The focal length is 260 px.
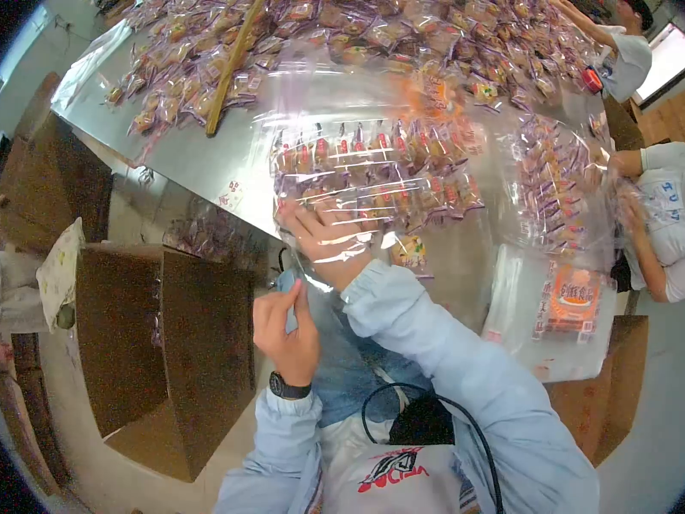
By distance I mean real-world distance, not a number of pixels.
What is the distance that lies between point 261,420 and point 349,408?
18.0cm

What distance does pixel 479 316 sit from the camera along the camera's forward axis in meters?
0.432

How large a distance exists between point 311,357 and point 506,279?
36.2 cm

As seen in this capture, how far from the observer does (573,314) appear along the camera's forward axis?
0.394 m

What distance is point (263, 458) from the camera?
30.9cm

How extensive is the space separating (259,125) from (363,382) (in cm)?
52.6

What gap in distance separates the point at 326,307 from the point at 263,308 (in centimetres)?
22.1

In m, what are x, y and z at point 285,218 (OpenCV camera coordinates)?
(-0.081, -0.054, 0.364)

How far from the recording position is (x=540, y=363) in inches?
15.57

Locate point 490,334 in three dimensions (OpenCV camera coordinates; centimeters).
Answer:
(26.2, 13.9, 40.3)

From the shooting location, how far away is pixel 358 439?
0.380 metres

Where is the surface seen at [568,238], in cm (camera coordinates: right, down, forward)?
(43.4, -3.6, 36.8)

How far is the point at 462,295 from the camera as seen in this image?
44.5 cm

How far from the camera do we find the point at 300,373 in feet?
1.018

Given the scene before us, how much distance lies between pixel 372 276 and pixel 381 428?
27.2 centimetres

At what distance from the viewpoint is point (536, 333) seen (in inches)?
15.64

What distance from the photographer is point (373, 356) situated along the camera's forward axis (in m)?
0.487

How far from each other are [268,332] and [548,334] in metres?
0.518
